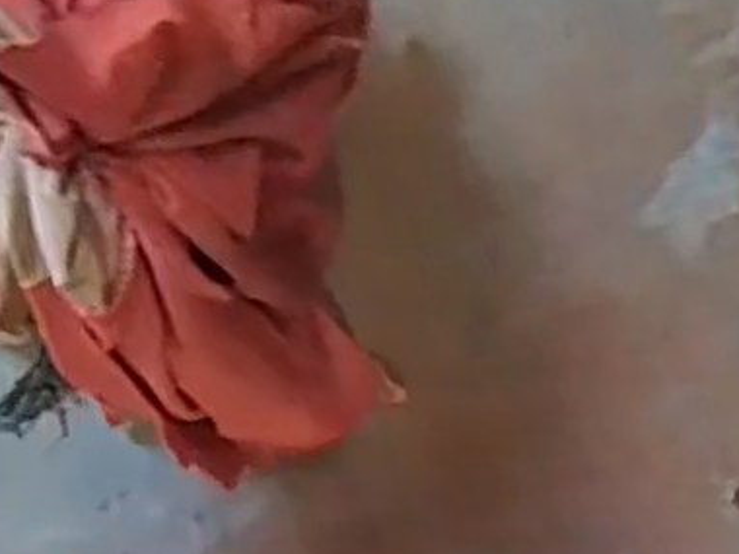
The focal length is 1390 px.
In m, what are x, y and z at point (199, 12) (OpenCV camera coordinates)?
(-0.059, -0.092, 0.479)

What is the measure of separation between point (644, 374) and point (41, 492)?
249 millimetres

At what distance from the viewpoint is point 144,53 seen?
45.3cm

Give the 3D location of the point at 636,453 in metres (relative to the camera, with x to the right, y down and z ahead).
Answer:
(0.106, 0.070, 0.562)

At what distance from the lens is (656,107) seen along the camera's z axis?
54.2 centimetres

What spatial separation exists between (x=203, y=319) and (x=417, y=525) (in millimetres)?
138

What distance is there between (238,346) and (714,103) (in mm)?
205

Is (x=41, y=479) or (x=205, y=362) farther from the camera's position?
(x=41, y=479)

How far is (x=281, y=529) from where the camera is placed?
0.57 metres

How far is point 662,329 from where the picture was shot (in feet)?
1.82

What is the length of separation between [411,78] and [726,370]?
0.17 metres

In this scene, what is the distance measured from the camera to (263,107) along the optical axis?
0.49 metres

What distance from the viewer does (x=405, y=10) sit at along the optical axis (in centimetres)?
53.2

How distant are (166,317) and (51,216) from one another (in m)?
0.06

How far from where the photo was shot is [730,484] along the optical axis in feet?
1.84

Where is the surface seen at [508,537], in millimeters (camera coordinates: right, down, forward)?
(56, 105, 569)

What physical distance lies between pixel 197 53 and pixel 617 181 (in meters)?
0.18

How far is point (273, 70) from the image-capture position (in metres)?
0.50

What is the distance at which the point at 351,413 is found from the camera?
555mm

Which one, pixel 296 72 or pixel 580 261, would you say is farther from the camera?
pixel 580 261
